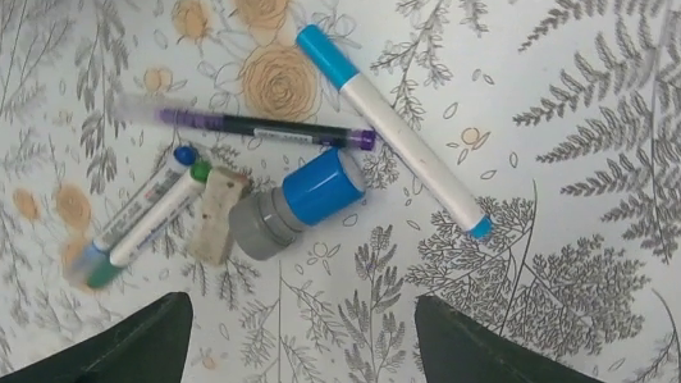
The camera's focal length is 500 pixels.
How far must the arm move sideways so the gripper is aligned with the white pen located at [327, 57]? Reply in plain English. Around 0.009 m to the right.
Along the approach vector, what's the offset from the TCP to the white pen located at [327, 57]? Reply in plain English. 0.123 m.
